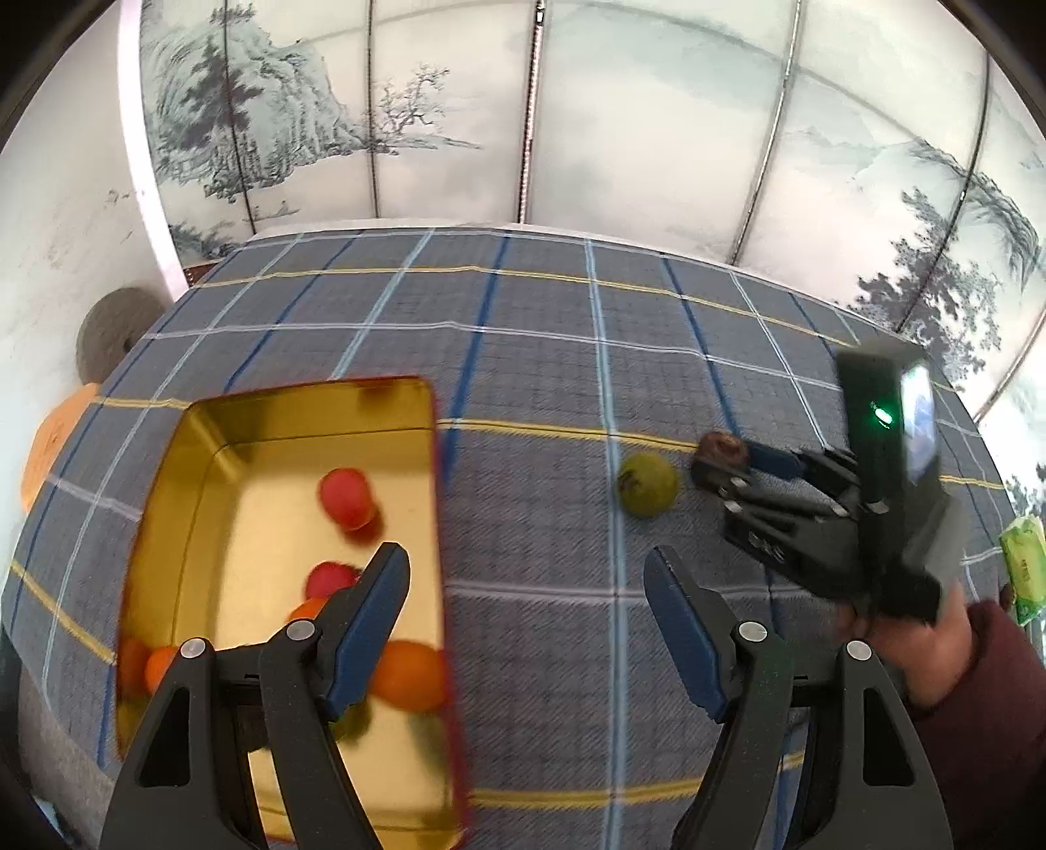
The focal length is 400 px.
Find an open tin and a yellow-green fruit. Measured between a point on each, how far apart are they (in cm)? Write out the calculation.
Open tin: at (288, 419), depth ≈ 22.8 cm
Yellow-green fruit: at (648, 484), depth ≈ 21.4 cm
Difference in the image plane ≈ 22.4 cm
Depth difference = 22.8 - 21.4 = 1.4 cm
Distance = sqrt(difference in the image plane^2 + depth difference^2) = sqrt(22.4^2 + 1.4^2) = 22.4 cm
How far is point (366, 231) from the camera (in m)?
0.471
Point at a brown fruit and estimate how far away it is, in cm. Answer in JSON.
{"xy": [723, 452], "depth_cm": 23.9}
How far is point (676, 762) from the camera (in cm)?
14.1
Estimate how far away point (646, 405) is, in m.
0.289
